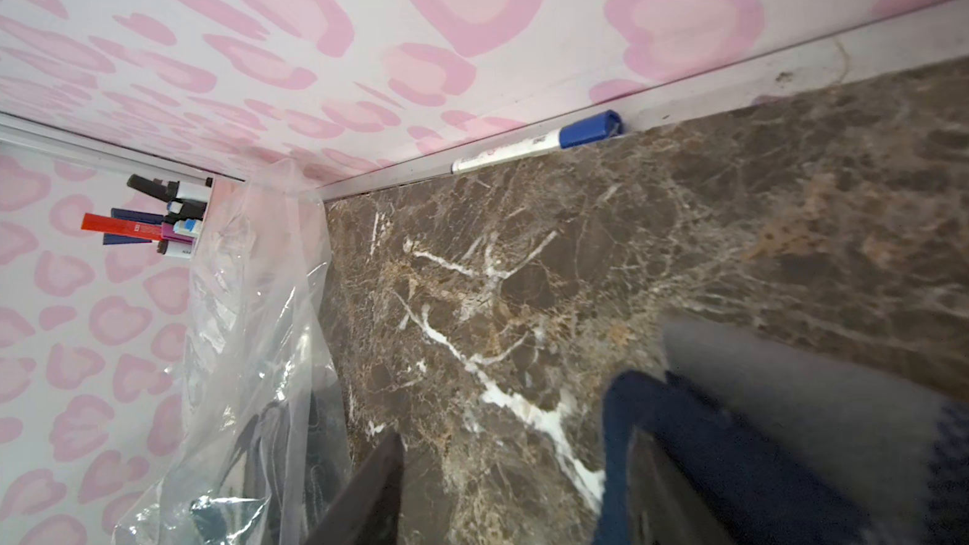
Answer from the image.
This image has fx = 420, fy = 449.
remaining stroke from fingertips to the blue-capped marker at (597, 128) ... 5.5 inches
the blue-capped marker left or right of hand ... right
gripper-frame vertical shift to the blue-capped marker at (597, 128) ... up: 1.4 inches
